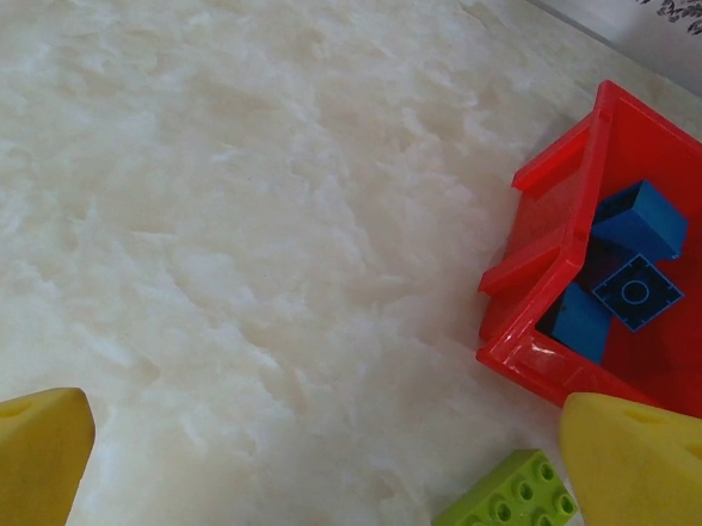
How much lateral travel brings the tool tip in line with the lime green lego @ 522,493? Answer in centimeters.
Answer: Roughly 9.4 centimeters right.
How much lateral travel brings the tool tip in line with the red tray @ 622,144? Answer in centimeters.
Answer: Roughly 18.6 centimeters right.
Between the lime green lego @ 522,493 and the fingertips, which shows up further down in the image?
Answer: In the image, the lime green lego @ 522,493 appears further down.
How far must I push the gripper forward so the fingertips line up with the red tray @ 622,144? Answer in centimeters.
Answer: Still 22.2 centimeters.
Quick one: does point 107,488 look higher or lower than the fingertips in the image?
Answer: Point 107,488 is lower in the image.
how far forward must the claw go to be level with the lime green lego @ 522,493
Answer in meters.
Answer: Approx. 0.078 meters.
